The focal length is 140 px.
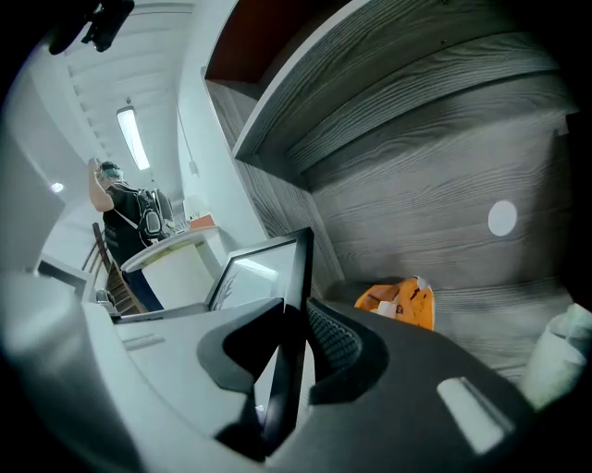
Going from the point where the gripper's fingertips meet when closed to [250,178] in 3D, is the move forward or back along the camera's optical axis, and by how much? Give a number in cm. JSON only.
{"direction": "forward", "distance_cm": 10.3}

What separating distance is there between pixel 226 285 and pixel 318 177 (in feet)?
0.778

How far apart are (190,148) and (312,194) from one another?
1292 millimetres

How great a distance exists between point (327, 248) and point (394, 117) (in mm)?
257

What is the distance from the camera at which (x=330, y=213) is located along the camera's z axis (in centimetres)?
27.5

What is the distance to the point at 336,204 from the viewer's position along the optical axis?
25.8cm

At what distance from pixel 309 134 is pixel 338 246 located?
0.226 meters

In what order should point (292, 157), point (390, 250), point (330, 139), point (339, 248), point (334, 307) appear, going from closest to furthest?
point (334, 307), point (330, 139), point (390, 250), point (292, 157), point (339, 248)

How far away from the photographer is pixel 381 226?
8.41 inches

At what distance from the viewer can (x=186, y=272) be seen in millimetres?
512

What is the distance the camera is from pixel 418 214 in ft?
0.540

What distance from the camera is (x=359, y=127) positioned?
0.160 metres

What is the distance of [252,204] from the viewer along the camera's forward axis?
21.4cm

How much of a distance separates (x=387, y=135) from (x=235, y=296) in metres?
0.279

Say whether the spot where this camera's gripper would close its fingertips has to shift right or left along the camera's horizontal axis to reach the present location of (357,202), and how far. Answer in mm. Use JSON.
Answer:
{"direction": "right", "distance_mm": 112}

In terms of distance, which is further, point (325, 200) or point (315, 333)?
point (325, 200)

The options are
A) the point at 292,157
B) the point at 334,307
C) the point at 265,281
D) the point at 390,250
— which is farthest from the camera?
the point at 292,157

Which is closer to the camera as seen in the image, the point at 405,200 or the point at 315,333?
the point at 315,333

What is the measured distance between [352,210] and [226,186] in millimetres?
615

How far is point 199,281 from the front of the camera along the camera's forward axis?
0.552 metres

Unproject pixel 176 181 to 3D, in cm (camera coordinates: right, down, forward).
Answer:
(-238.2, -103.5, 216.9)

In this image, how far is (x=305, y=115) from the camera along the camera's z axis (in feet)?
0.515

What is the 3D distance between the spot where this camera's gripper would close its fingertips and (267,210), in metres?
0.153

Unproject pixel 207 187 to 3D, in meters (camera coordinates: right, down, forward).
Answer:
(-0.635, -0.334, 0.875)

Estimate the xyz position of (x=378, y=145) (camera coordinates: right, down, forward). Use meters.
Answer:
(0.117, -0.126, 0.163)

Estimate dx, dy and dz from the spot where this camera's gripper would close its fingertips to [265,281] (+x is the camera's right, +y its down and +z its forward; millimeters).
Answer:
(-25, -5, 29)
